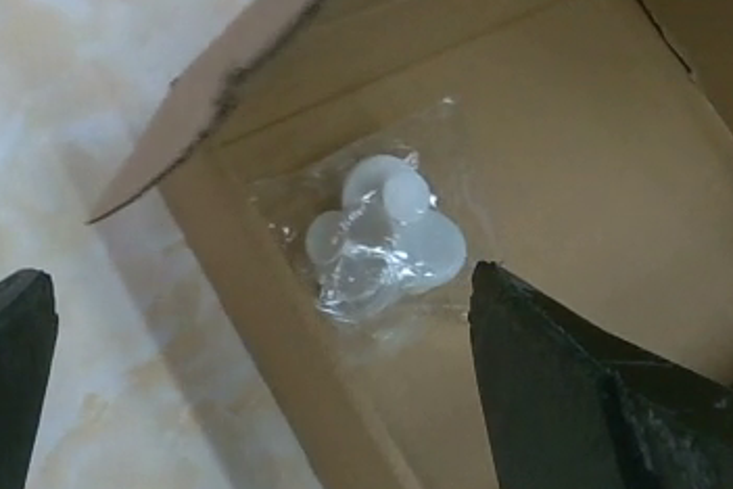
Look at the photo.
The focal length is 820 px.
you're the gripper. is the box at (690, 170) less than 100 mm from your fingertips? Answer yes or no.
No.
